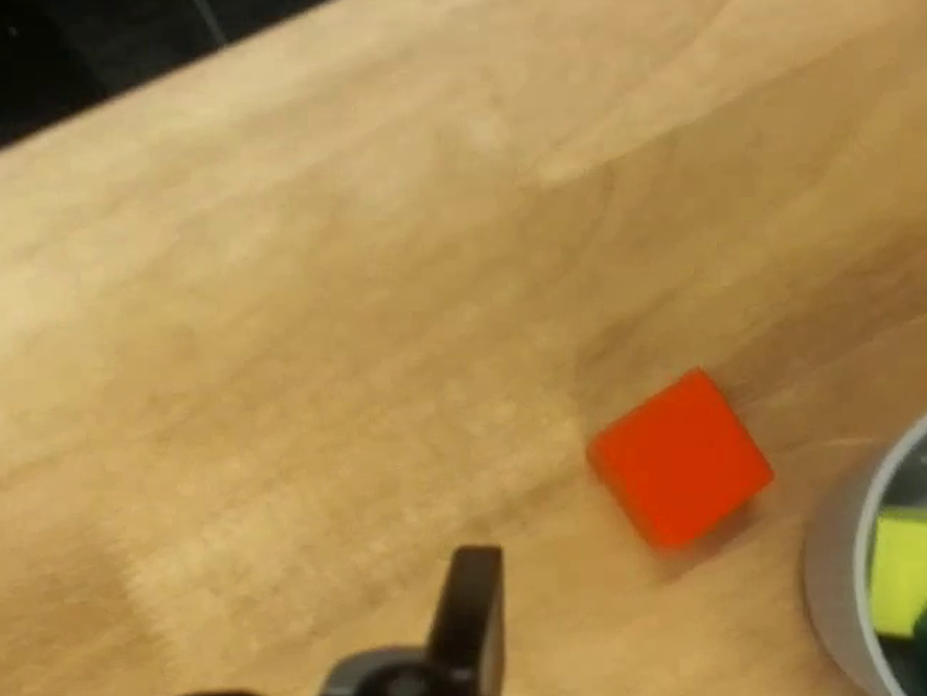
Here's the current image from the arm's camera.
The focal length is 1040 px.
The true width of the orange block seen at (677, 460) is 1.4 inches.
